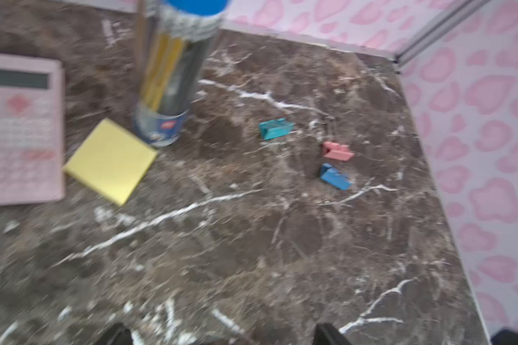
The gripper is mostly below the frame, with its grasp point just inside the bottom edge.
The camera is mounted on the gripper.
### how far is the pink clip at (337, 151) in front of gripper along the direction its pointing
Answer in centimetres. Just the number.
35.3

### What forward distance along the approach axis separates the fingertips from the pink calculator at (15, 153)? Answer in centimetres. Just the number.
19.2

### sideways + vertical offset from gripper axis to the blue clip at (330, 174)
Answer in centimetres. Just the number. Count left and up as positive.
[-18.0, -6.8]

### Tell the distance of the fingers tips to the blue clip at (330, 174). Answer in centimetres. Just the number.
37.4

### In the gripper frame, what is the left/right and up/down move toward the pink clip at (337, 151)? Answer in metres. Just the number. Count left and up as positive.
[-0.200, -0.042]

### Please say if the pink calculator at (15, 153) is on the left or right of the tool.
left

